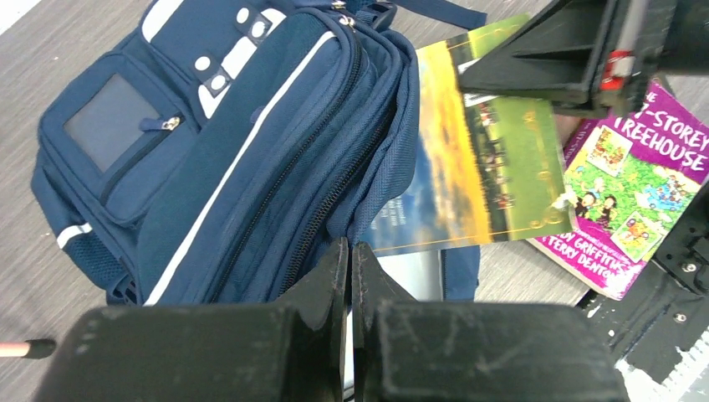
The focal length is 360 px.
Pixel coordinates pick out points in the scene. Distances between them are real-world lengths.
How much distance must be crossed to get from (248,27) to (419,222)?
23.3cm

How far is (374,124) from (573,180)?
0.914 ft

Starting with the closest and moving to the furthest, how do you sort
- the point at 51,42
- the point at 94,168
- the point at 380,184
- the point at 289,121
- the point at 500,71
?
the point at 380,184, the point at 289,121, the point at 500,71, the point at 94,168, the point at 51,42

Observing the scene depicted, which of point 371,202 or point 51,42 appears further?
point 51,42

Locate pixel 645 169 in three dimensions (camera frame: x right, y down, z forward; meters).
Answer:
(0.296, -0.033, 0.363)

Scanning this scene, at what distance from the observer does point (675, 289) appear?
39.1cm

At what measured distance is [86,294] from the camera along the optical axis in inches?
15.67

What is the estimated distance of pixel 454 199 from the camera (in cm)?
24.0

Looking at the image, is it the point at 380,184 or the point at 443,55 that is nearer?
the point at 380,184

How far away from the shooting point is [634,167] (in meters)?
0.36

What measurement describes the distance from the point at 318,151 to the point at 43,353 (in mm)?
418

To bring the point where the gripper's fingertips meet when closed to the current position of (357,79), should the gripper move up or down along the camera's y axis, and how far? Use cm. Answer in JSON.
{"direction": "up", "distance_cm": 7.8}

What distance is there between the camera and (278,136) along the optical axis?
18.3 centimetres

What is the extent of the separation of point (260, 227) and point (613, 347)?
0.41 m

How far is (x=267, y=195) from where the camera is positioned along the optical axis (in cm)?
17.8

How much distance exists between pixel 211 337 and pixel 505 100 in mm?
241

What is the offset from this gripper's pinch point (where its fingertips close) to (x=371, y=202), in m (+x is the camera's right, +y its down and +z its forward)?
(0.011, -0.018, 0.009)

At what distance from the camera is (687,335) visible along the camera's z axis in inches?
15.10

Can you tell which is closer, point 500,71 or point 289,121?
point 289,121

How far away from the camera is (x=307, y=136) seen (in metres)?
0.17

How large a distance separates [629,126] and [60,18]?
25.84 inches

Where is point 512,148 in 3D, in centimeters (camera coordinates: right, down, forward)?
(10.0, -3.4, 22.9)

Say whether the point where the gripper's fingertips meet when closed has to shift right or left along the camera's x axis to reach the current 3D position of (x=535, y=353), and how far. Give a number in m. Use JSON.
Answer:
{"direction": "right", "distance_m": 0.019}

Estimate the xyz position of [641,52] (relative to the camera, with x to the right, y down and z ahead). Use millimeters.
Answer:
(137, -71, 170)

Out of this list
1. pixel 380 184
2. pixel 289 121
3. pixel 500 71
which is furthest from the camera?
pixel 500 71

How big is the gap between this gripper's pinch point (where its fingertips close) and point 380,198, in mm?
26

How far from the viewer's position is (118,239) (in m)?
0.35
